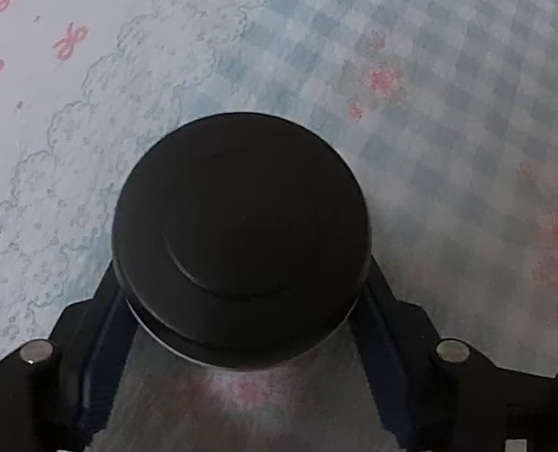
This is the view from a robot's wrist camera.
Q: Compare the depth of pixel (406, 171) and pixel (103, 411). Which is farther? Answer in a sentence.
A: Seen from the camera, of pixel (406, 171) and pixel (103, 411) the further one is pixel (406, 171).
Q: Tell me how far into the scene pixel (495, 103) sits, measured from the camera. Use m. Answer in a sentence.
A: Seen from the camera, pixel (495, 103) lies at a depth of 0.149 m.
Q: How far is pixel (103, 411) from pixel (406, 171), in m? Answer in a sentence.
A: Measured in 3D, the distance from pixel (103, 411) to pixel (406, 171) is 0.110 m.
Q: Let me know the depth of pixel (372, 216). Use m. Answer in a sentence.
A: The camera's distance to pixel (372, 216) comes out to 0.135 m.
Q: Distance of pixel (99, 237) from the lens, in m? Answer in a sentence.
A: The camera sees pixel (99, 237) at a depth of 0.127 m.
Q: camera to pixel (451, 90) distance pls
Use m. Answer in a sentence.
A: Measured from the camera, pixel (451, 90) is 0.149 m away.
